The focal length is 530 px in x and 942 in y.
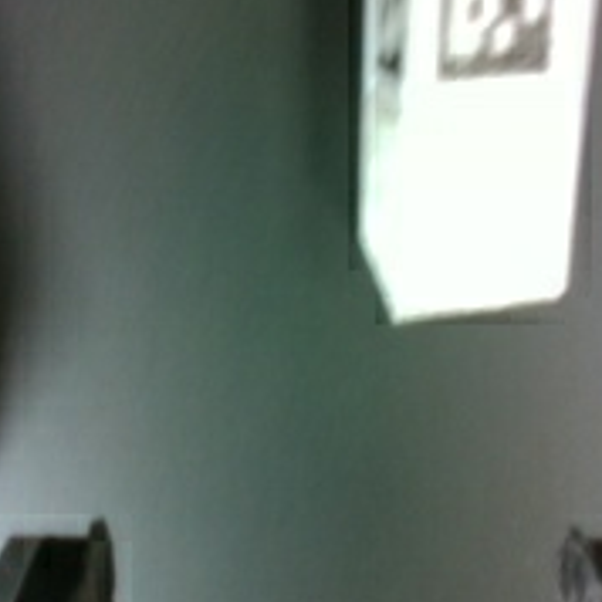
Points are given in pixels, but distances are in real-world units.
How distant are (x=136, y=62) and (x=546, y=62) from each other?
76 millimetres

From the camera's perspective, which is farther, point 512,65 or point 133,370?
point 133,370

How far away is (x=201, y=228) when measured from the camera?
0.378 feet

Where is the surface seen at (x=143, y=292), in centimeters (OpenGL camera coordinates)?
(-3.4, 0.1, -11.6)

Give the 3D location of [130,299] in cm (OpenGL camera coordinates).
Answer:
(-3.7, 0.0, -11.6)

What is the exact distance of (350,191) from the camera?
118 millimetres

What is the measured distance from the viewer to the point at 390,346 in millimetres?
125

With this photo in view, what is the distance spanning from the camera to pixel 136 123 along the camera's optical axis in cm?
11.0

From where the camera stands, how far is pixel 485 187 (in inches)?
3.45

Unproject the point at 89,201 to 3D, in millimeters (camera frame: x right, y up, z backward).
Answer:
(-44, 12, -112)

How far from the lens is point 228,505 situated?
128 millimetres

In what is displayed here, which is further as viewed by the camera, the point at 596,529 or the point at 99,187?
the point at 596,529

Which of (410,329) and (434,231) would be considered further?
(410,329)

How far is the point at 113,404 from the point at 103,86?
3.9 cm

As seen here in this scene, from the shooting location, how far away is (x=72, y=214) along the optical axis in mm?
112

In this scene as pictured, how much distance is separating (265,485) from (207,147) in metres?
0.047

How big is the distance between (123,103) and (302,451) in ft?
0.196

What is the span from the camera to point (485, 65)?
8.4cm

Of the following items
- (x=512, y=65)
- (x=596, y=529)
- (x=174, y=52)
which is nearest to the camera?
(x=512, y=65)

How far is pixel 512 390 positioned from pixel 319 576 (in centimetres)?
5.4

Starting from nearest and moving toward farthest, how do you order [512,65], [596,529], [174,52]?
[512,65] → [174,52] → [596,529]

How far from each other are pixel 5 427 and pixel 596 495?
14.4 cm

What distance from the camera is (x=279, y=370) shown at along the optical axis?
12.3cm
